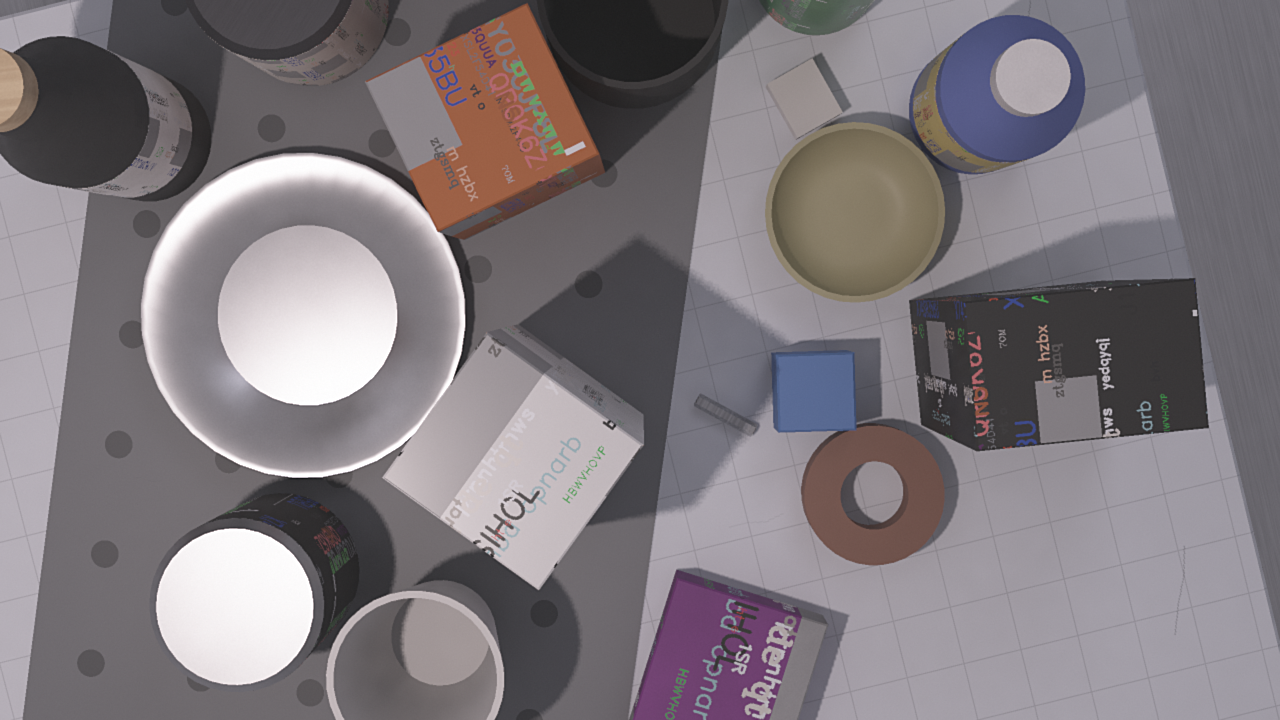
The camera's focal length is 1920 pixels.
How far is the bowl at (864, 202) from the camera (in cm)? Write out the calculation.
Physical span ≈ 8.3 cm
Opposite edges: (791, 275), (918, 149)
Apparent span = √((918 - 791)² + (275 - 149)²) = 179 px
Depth = focal length × physical span / apparent span = 1920 × 8.3 / 179 = 89.0 cm
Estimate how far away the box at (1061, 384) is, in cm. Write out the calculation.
Physical span ≈ 6.1 cm
Opposite edges: (1051, 286), (1067, 441)
Apparent span = √((1067 - 1051)² + (441 - 286)²) = 156 px
Depth = focal length × physical span / apparent span = 1920 × 6.1 / 156 = 75.1 cm
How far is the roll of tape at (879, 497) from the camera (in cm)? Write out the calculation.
Physical span ≈ 6.7 cm
Opposite edges: (808, 462), (936, 526)
Apparent span = √((936 - 808)² + (526 - 462)²) = 143 px
Depth = focal length × physical span / apparent span = 1920 × 6.7 / 143 = 90.0 cm
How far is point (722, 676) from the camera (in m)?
0.892
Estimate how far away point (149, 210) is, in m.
0.914
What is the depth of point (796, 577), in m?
0.920
